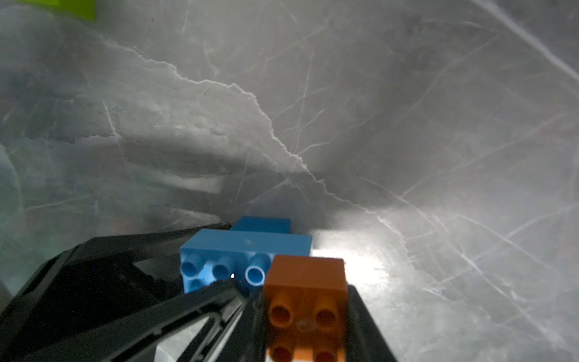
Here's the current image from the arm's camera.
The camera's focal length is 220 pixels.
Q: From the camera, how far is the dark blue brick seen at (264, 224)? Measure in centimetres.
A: 13.5 centimetres
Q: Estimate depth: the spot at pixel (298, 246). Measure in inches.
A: 4.6 inches
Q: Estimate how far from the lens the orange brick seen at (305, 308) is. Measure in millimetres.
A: 83 millimetres
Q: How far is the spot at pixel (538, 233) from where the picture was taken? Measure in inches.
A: 4.4 inches
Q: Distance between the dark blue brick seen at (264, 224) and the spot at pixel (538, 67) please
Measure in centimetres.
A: 15.5 centimetres
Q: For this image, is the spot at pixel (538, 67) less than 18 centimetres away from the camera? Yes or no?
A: yes
